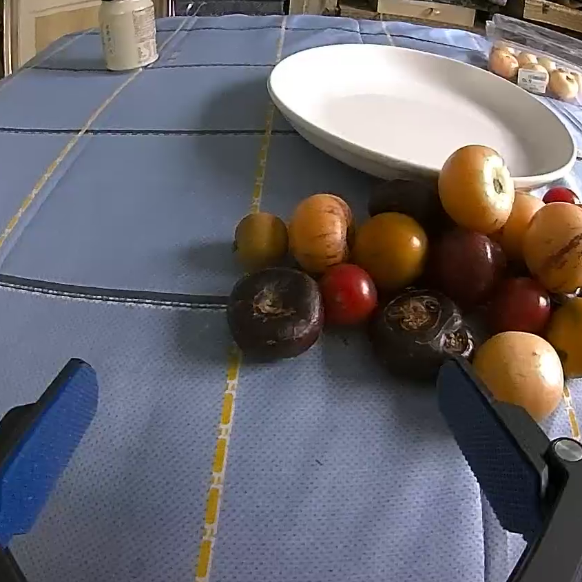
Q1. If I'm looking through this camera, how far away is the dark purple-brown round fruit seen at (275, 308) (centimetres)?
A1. 17.5 centimetres

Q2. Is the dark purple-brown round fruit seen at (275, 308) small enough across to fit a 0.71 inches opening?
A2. no

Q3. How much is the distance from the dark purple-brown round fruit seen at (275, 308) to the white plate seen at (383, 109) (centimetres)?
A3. 24.8 centimetres

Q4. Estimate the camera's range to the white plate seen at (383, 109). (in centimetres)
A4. 35.1 centimetres

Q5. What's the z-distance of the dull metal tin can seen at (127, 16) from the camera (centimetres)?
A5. 39.7 centimetres

